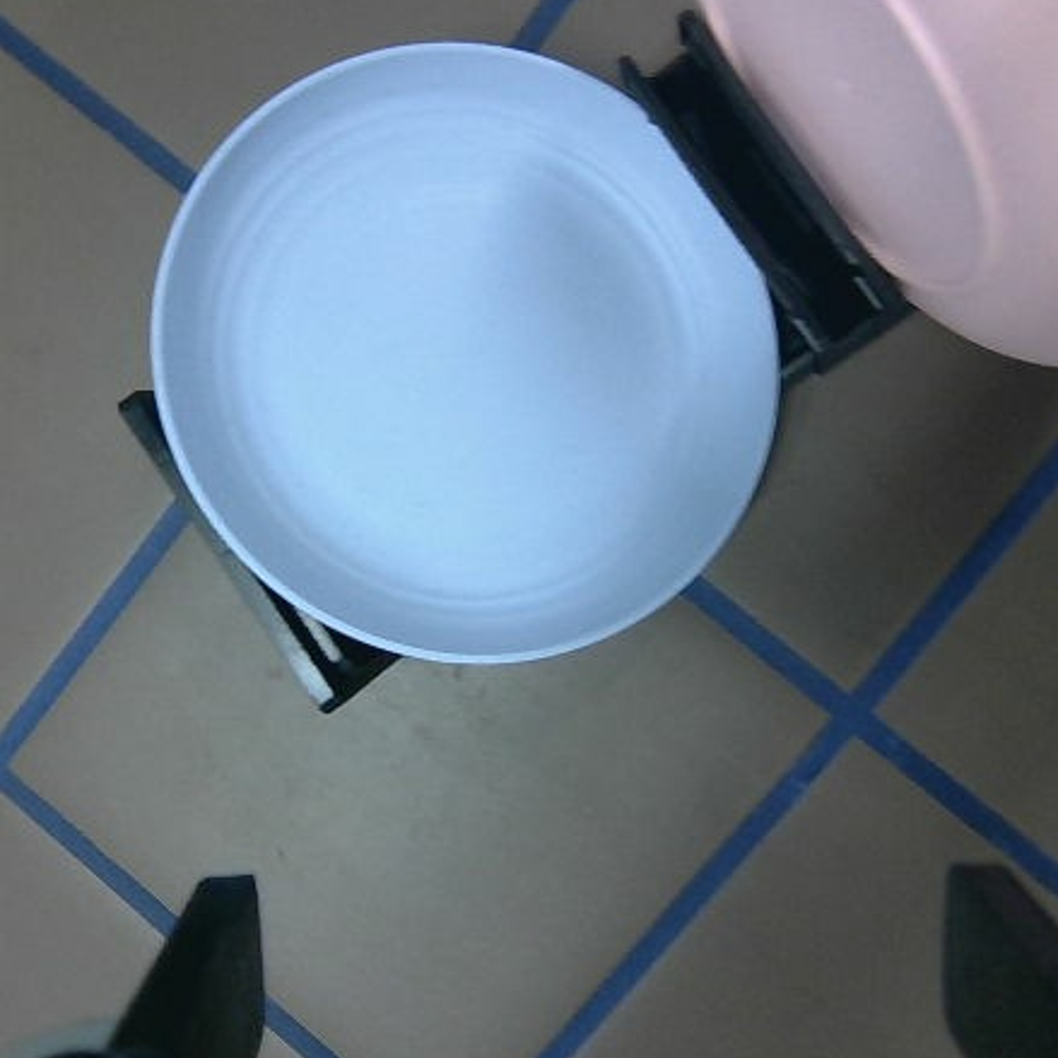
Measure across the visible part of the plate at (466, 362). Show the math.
Physical size ≈ 19.8 cm
Edges: (273, 99), (640, 615)
Size in the image = √((640 - 273)² + (615 - 99)²) = 633 px
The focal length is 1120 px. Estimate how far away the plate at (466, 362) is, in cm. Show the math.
Distance = focal length · physical size / size in the image = 1120 · 19.8 / 633 = 35.0 cm
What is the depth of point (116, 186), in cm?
43.1
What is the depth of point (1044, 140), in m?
0.218
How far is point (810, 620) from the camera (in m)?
0.406
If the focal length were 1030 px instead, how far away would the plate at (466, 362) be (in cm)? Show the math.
Distance = focal length · physical size / size in the image = 1030 · 19.8 / 633 = 32.2 cm
